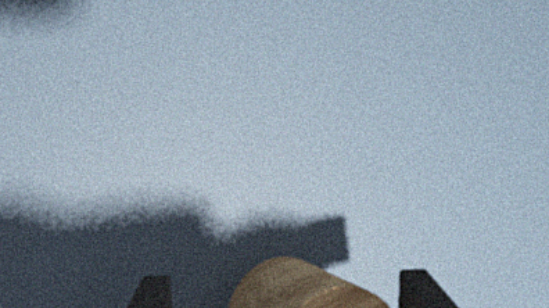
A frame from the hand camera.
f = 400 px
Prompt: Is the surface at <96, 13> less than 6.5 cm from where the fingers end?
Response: No

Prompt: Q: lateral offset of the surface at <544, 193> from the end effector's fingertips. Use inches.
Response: 6 in right

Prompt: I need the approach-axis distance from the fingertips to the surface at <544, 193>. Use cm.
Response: 8 cm

